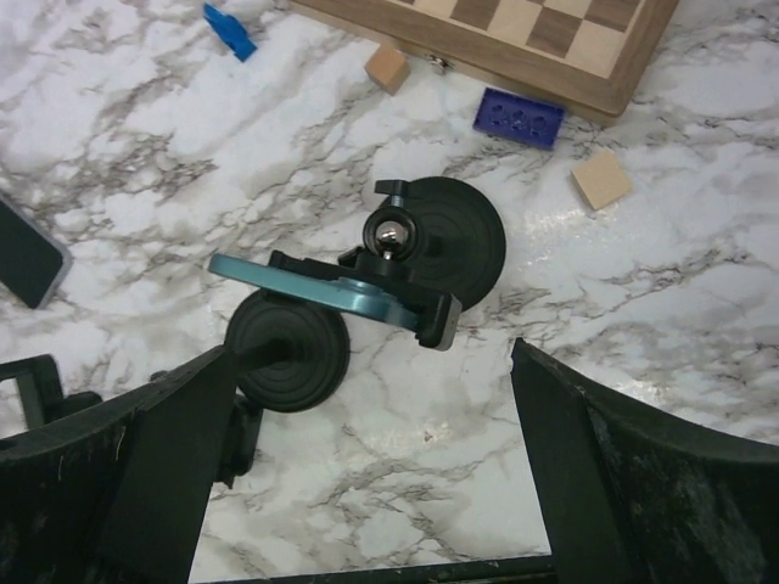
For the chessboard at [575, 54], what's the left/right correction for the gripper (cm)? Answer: Looks like 14.0 cm right.
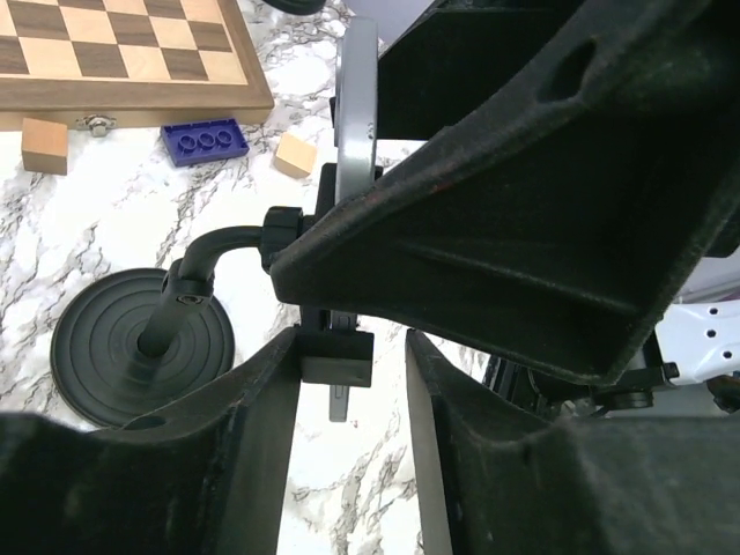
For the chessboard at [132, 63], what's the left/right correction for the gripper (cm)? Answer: Looks like 17.8 cm left.
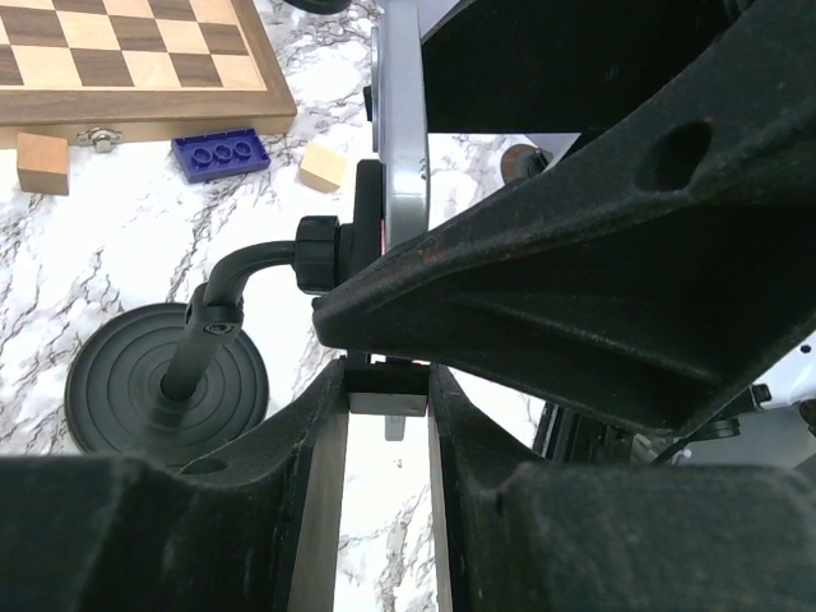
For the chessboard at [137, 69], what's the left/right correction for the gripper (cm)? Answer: Looks like 18.4 cm left.
